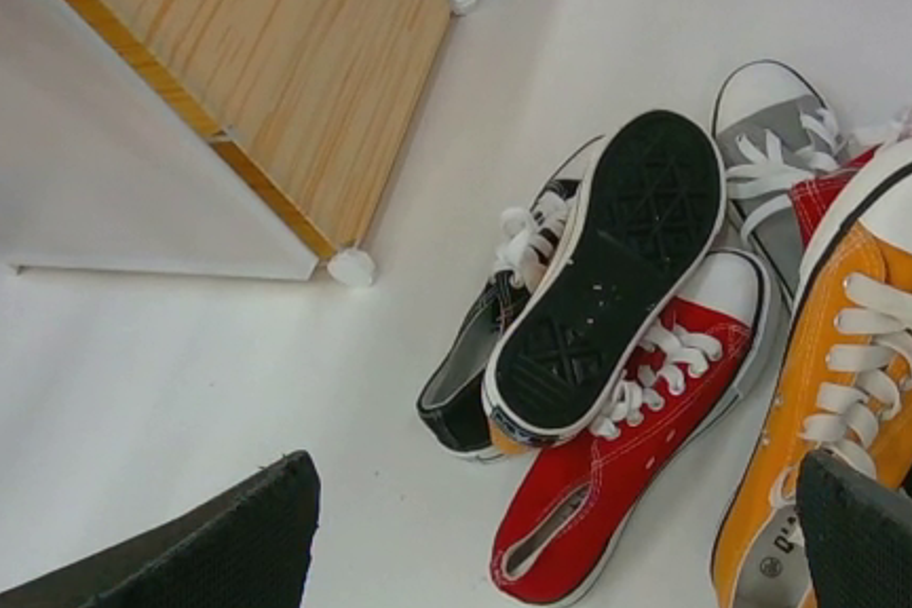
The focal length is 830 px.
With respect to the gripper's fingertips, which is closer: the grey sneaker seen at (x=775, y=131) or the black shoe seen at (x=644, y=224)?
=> black shoe
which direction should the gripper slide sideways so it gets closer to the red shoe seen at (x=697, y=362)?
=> right
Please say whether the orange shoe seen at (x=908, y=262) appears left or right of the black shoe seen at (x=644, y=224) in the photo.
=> right
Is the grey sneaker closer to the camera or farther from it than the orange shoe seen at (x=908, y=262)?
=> farther
